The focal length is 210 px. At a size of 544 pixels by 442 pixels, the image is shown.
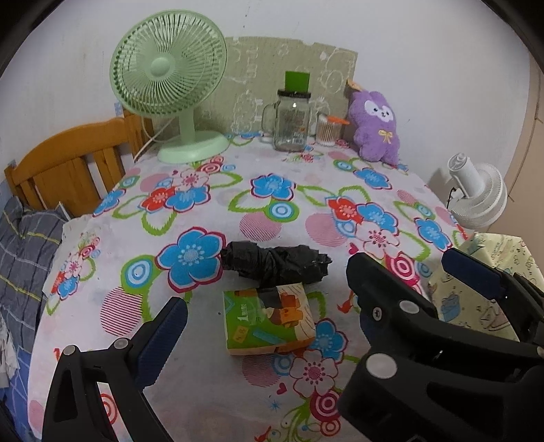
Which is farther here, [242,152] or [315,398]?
[242,152]

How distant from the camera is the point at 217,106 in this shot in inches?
19.70

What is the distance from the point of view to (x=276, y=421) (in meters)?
0.11

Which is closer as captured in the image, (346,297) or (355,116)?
(346,297)

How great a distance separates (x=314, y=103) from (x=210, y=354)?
1.951 feet

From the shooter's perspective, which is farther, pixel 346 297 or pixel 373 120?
pixel 373 120

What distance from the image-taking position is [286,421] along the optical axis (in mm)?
107

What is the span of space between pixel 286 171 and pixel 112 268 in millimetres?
323

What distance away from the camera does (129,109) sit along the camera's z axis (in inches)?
11.52

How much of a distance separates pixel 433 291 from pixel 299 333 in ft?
0.56

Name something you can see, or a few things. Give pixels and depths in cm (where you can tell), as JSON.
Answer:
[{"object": "rolled black plastic bag", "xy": [275, 264], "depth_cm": 19.5}, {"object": "glass jar mug", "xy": [293, 120]}, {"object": "purple plush rabbit", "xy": [376, 127], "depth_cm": 44.1}, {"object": "cotton swab jar", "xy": [327, 130], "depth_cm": 49.2}, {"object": "green desk fan", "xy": [170, 87], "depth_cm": 27.3}]

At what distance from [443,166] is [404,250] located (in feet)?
2.30

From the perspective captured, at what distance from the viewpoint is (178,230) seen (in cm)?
25.7

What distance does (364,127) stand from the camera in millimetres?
455

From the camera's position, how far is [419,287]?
20.5 cm

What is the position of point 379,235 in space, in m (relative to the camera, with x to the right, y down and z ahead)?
(0.150, 0.017, 0.272)

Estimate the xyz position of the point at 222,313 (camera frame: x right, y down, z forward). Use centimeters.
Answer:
(-4.6, 8.4, 17.8)

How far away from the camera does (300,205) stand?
309 mm
